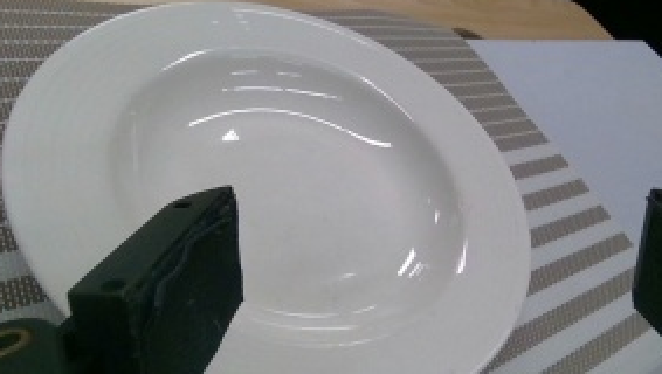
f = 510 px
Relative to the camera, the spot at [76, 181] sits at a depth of 185 mm.
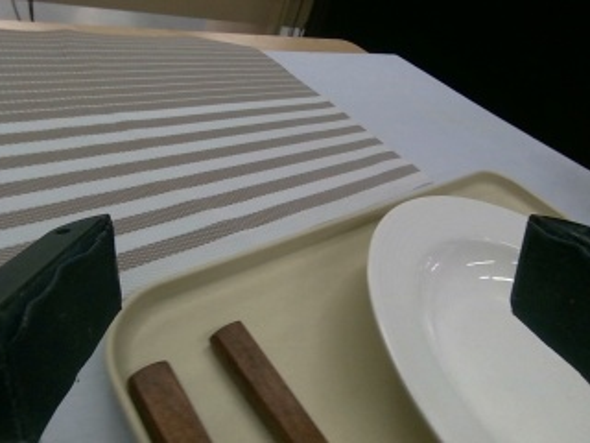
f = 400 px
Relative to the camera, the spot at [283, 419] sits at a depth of 149 mm.
